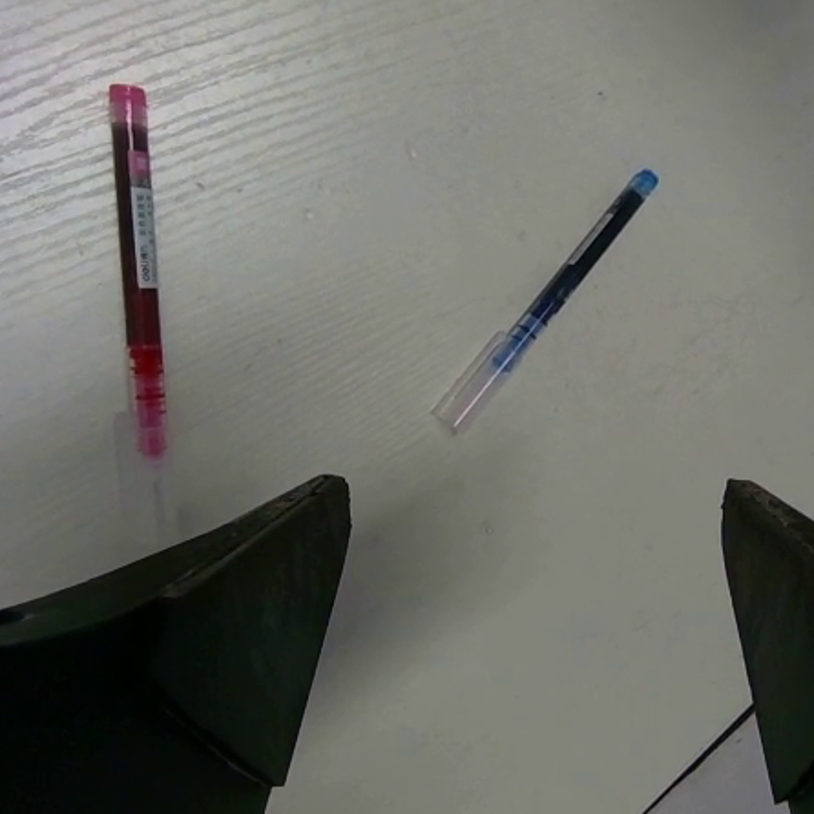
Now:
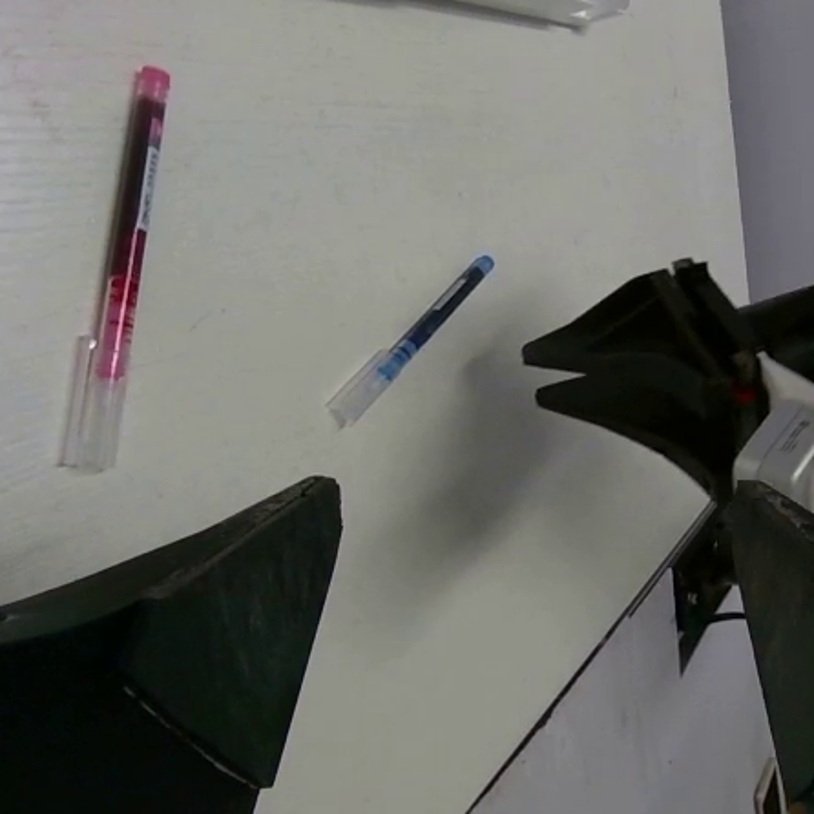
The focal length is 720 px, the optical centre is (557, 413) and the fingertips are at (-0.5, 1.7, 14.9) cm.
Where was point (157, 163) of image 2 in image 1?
[152, 204]
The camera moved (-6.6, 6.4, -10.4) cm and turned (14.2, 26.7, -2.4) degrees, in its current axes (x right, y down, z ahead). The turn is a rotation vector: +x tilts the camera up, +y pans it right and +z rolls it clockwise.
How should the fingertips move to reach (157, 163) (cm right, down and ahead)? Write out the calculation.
Same point in image 1: (152, 204)
Lens distortion: small
With the camera's turn undone = (152, 204) rotated by (-14.2, -26.7, 2.4) degrees = (-444, 299)
Shift in x = -444 - 157 = -601 px
Pixels from centre = -444 - 557 = -1001 px
Depth = (focal length * move right - pixels from centre * move ahead) / shift = (720 * (-6.6) - (-1001) * (-10.4)) / (-601) = (-4752 - 10410.4) / (-601) = -15162.4 / (-601) = 25.2 cm
Right of the camera ~ -14.1 cm
Down from the camera ~ -8.9 cm
Offset = (right, down, depth) - fingertips = (-14.1, -8.9, 25.2) - (-0.5, 1.7, 14.9) = (-13.6, -10.6, 10.3) cm
Between the fingers? no
